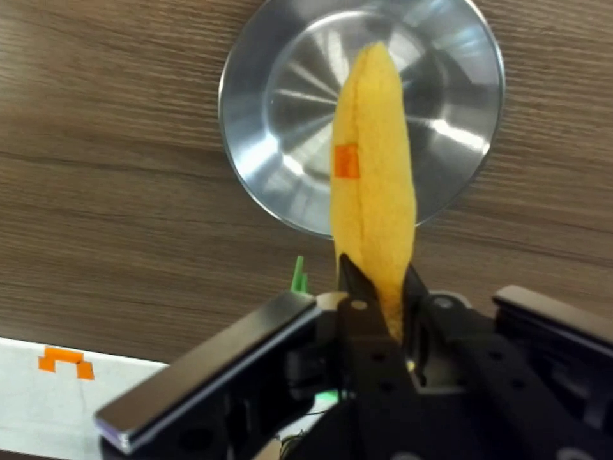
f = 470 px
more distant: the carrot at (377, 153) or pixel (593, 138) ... Pixel (593, 138).
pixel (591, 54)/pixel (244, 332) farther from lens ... Pixel (591, 54).
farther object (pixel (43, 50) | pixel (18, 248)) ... Pixel (18, 248).
